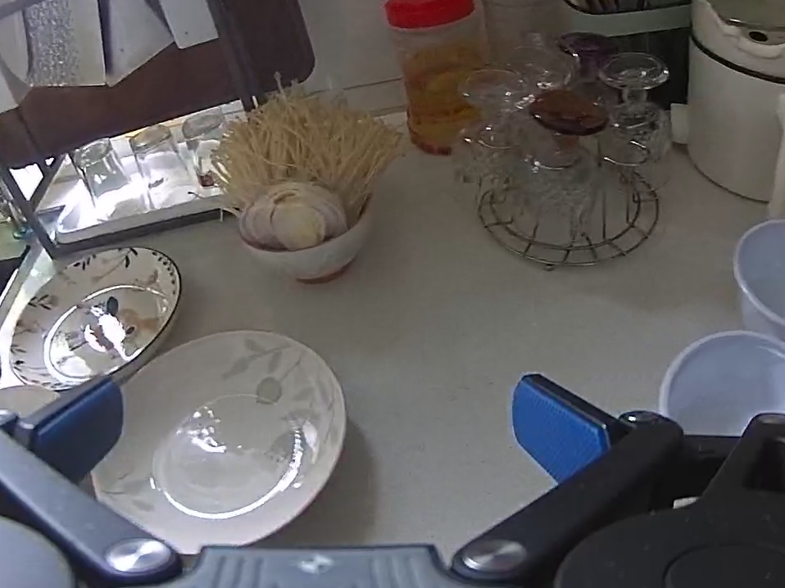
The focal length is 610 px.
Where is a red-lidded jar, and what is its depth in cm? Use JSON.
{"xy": [433, 22], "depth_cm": 57.1}
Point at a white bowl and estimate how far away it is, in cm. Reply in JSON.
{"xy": [329, 259], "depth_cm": 48.6}
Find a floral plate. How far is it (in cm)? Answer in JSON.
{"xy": [102, 314], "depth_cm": 56.1}
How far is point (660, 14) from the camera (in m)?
0.516
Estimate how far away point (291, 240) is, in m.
0.478
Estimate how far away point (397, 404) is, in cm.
41.6
